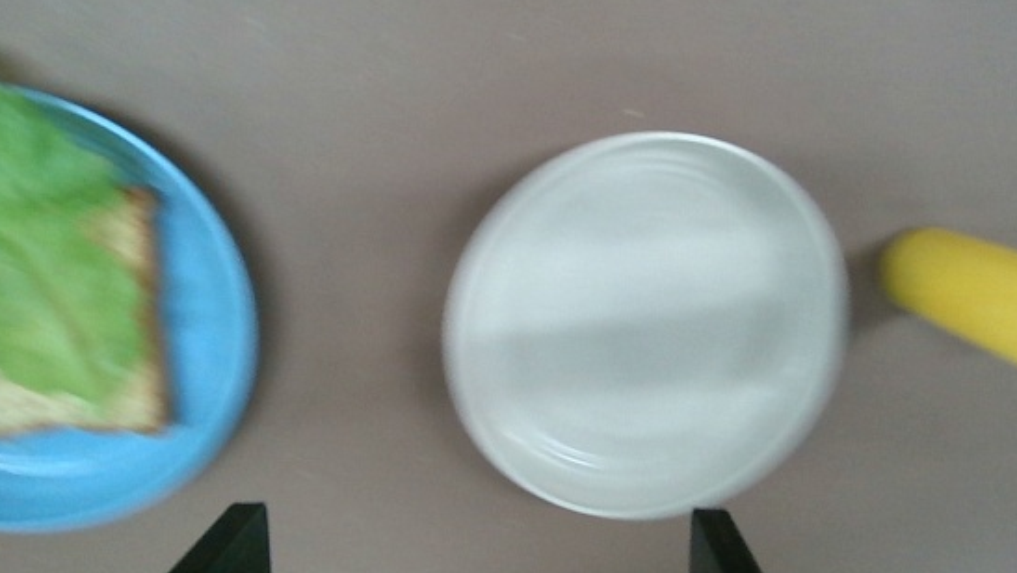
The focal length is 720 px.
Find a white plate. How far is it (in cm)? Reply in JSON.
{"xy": [647, 317], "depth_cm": 35.7}
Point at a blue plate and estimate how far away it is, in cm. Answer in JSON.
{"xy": [56, 479], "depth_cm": 33.0}
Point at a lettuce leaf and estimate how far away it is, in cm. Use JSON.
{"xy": [52, 302], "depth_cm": 28.8}
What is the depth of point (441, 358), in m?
0.35
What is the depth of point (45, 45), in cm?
30.3
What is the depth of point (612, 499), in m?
0.37
